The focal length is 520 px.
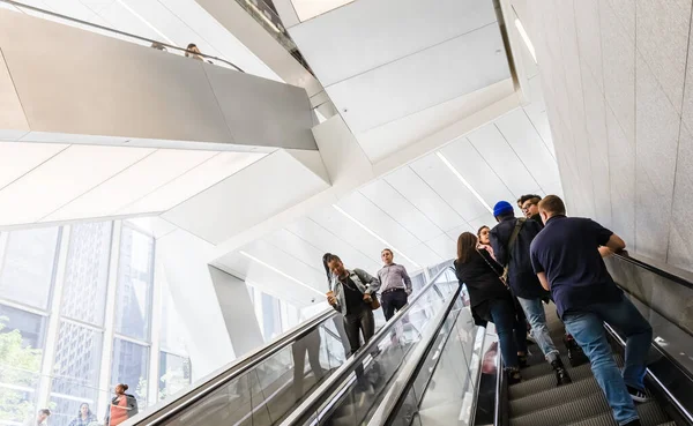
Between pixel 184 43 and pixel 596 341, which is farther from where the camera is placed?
pixel 184 43

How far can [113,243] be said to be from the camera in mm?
14203

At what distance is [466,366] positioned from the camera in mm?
5172

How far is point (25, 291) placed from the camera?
10.8 meters

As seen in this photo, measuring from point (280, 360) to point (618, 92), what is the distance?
4337mm

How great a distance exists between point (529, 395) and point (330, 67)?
539cm

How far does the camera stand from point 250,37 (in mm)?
12367

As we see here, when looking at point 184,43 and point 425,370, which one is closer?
point 425,370

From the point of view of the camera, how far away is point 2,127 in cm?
507

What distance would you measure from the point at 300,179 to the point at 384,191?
1.89 meters

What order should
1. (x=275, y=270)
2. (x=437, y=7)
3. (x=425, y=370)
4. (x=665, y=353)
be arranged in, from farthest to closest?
1. (x=275, y=270)
2. (x=437, y=7)
3. (x=425, y=370)
4. (x=665, y=353)

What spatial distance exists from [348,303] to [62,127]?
3755 millimetres

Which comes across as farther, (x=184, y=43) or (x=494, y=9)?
(x=184, y=43)

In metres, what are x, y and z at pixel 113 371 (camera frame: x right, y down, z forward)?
(-5.65, 3.84, 12.62)

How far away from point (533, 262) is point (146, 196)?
7.70 metres

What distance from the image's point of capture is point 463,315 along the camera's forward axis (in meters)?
6.54

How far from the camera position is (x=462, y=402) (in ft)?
14.3

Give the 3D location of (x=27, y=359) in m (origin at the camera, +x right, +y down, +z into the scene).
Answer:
(-6.44, 2.96, 10.50)

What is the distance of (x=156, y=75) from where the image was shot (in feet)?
24.4

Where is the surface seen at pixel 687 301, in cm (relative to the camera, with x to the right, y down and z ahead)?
(178, 46, 272)

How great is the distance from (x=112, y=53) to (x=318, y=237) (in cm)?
726

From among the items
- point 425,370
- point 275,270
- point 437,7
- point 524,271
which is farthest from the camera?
point 275,270

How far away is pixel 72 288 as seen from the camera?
40.1 feet
